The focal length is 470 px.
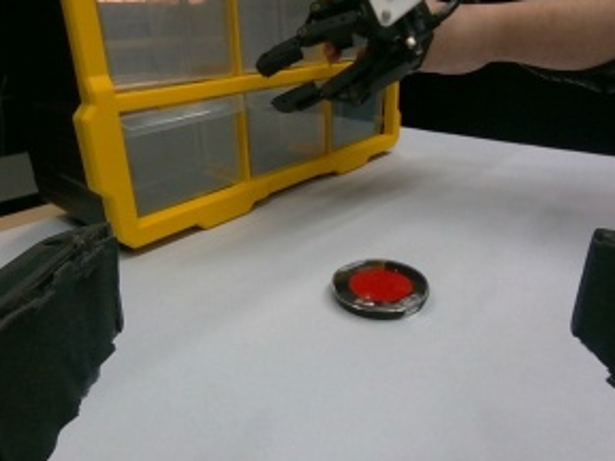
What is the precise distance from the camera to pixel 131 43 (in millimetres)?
323

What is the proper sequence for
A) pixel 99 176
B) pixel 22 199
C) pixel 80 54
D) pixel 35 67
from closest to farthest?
pixel 80 54 → pixel 99 176 → pixel 35 67 → pixel 22 199

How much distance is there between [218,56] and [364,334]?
0.840 feet

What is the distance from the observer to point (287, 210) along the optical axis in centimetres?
43.8

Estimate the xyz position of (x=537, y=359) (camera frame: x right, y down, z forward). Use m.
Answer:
(0.120, 0.067, 0.242)

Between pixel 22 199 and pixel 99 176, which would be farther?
pixel 22 199

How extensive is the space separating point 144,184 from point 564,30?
1.152ft

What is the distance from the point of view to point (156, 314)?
0.285 metres

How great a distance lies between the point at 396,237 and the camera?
37.9cm

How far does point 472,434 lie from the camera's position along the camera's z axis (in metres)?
0.200

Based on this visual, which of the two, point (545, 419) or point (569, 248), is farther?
point (569, 248)

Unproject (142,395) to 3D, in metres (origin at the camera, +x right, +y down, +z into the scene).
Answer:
(-0.080, 0.080, 0.224)

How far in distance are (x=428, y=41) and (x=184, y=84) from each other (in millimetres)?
191

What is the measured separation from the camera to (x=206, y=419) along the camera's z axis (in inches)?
8.25

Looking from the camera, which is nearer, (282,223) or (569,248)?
(569,248)

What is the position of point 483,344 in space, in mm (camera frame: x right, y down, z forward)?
(96, 63, 255)

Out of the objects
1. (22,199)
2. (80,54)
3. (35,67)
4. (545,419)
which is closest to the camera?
(545,419)

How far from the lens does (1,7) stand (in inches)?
13.90

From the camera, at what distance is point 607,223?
39.6cm

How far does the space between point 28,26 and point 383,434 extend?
356 mm

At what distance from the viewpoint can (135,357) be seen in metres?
0.249

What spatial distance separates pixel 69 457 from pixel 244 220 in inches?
9.84

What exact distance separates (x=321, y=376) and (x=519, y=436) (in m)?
0.092
